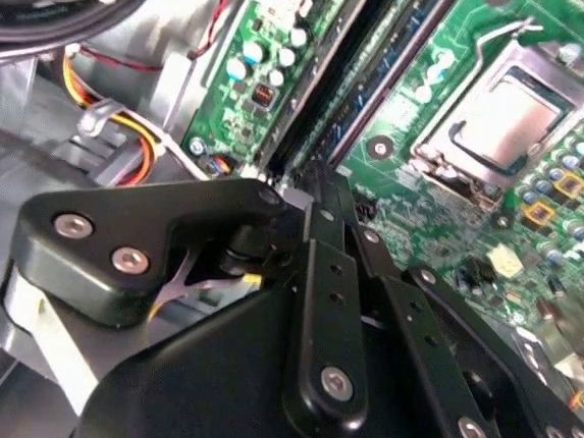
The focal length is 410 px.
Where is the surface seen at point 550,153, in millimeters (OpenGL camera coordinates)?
(114, 29, -176)

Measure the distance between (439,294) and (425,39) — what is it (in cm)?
10.3

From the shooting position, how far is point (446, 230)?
20.7 cm

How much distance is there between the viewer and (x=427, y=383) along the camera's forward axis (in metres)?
0.07

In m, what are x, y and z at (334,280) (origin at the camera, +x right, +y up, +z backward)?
(0.010, -0.014, -0.091)

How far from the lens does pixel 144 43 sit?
18.2cm

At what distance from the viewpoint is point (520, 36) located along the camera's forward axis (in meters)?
0.15

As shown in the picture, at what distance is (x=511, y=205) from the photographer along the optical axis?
0.643 ft

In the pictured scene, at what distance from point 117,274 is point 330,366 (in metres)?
0.04

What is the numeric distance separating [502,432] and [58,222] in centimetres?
10.2

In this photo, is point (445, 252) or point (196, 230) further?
point (445, 252)

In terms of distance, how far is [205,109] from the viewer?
0.594 ft

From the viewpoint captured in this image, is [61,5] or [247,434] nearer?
[247,434]

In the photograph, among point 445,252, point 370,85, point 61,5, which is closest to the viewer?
point 61,5

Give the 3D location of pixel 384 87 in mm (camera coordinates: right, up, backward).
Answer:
(39, 55, -167)

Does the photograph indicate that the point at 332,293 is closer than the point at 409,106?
Yes

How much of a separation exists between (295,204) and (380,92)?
68 mm

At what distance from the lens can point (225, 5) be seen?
0.544 ft

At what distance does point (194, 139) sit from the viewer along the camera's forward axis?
0.19 meters

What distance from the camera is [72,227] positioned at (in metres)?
0.07

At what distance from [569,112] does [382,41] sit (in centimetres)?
8.4

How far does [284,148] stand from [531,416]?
13.1 centimetres

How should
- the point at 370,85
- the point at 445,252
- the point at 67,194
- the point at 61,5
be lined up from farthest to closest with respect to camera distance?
the point at 445,252, the point at 370,85, the point at 61,5, the point at 67,194
